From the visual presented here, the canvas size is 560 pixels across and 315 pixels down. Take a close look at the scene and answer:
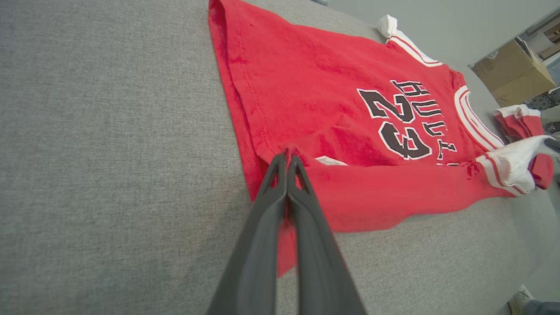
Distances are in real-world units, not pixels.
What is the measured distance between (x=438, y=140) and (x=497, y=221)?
0.142 m

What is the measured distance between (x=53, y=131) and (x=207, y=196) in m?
0.095

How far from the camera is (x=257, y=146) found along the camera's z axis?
0.157 metres

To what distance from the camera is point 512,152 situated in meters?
0.244

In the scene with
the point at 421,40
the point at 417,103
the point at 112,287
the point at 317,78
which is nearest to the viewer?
the point at 112,287

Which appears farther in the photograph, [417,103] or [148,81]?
[417,103]

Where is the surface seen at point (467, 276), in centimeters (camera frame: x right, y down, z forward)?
(20.0, 13.5, 21.5)

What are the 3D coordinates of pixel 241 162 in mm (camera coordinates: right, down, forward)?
(-27, 9, 153)

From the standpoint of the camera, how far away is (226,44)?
18.7cm

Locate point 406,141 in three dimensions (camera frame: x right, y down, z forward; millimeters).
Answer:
(142, -10, 237)

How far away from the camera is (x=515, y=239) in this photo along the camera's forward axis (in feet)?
0.944

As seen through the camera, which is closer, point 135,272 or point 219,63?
point 135,272

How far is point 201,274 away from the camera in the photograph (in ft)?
0.394

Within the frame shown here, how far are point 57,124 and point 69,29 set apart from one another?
7.6 centimetres

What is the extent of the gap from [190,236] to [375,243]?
14.4 centimetres

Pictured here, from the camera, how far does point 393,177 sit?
0.181 m

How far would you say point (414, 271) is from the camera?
184 millimetres

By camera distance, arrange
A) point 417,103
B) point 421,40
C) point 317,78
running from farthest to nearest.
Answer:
1. point 421,40
2. point 417,103
3. point 317,78

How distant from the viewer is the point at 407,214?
0.184m

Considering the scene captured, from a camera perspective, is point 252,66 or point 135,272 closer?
point 135,272

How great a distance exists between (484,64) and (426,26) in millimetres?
545

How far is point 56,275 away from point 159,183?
62 mm

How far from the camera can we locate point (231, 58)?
0.180 m
